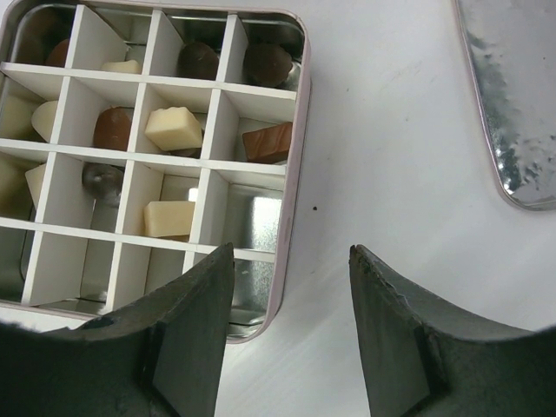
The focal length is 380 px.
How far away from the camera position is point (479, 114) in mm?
242

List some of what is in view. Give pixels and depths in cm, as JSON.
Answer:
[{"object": "square divided tin", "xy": [296, 129], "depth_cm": 19.9}]

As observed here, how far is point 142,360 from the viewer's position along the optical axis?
6.2cm

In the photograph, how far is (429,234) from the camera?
23.6cm

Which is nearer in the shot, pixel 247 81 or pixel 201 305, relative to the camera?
pixel 201 305

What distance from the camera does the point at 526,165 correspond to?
0.232 meters

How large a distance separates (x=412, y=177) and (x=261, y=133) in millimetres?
102

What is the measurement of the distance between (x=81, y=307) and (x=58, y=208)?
2.42 inches

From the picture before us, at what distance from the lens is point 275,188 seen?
0.240 metres

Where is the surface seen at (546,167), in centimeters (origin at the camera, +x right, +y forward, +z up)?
(17.2, 23.1, 2.6)

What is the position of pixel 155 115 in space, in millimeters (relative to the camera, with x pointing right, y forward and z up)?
(-70, 219, 53)

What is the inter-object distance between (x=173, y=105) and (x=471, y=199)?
0.654ft

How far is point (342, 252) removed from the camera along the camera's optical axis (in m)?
0.242

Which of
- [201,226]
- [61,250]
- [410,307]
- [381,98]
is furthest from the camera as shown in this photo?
[381,98]

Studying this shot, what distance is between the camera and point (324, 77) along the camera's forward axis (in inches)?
10.13

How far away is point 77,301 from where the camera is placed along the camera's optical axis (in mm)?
244

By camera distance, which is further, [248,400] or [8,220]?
[248,400]

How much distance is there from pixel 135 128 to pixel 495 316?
0.242 meters
